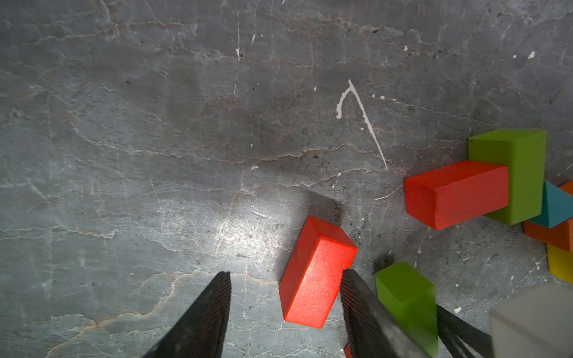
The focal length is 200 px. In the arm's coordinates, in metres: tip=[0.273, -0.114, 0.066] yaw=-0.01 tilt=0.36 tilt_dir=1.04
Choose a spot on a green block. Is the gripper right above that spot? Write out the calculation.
Green block: pixel (406, 296)
Where the gripper would land: (272, 232)
Offset right in the picture: about 0.089 m
Offset up in the picture: about -0.036 m
Picture right, in the arm's axes = (cos(yaw), sin(yaw)) = (cos(-0.01), sin(-0.01)) = (1.000, -0.010)
Picture up, in the arm's axes = (-sin(yaw), cos(yaw)) = (0.010, 1.000)
Move = offset right * picture right + offset up * picture up = 0.089 * (1.000, -0.010) + (-0.036) * (0.010, 1.000) = (0.089, -0.037) m
New position = tip + move = (0.273, -0.114) + (0.089, -0.037) = (0.362, -0.151) m
Distance to move = sqrt(0.089^2 + (-0.037)^2) = 0.096 m
Lined up (within 0.02 m)? 0.096 >= 0.02, so no
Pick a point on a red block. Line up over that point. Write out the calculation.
Red block: pixel (462, 190)
Where the gripper would land: (272, 232)
Offset right in the picture: about 0.126 m
Offset up in the picture: about 0.032 m
Picture right, in the arm's axes = (cos(yaw), sin(yaw)) = (cos(-0.01), sin(-0.01)) = (1.000, -0.010)
Picture up, in the arm's axes = (-sin(yaw), cos(yaw)) = (0.010, 1.000)
Move = offset right * picture right + offset up * picture up = 0.126 * (1.000, -0.010) + 0.032 * (0.010, 1.000) = (0.126, 0.031) m
New position = tip + move = (0.273, -0.114) + (0.126, 0.031) = (0.399, -0.083) m
Distance to move = sqrt(0.126^2 + 0.031^2) = 0.130 m
Already lined up (within 0.02 m)? 0.130 >= 0.02, so no
